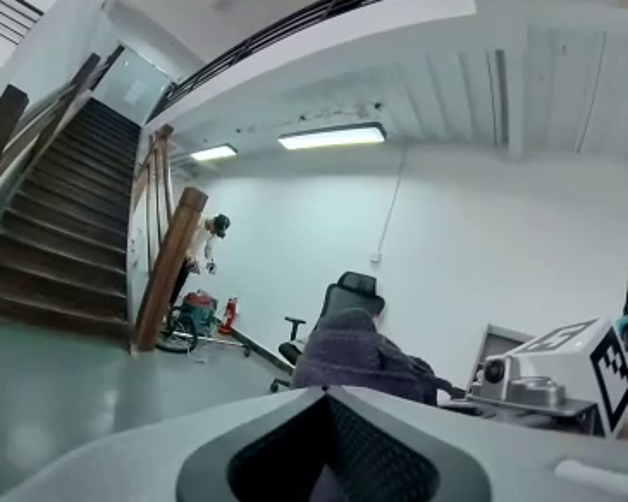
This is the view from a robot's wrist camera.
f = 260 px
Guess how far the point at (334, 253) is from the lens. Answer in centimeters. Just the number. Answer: 256.3
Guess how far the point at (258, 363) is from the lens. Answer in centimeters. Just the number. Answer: 246.1
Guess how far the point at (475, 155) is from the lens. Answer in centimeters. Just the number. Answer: 204.6
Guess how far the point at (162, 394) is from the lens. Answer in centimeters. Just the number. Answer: 131.3
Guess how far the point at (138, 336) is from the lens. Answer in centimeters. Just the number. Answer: 168.0
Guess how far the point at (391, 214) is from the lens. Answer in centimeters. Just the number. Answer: 235.6
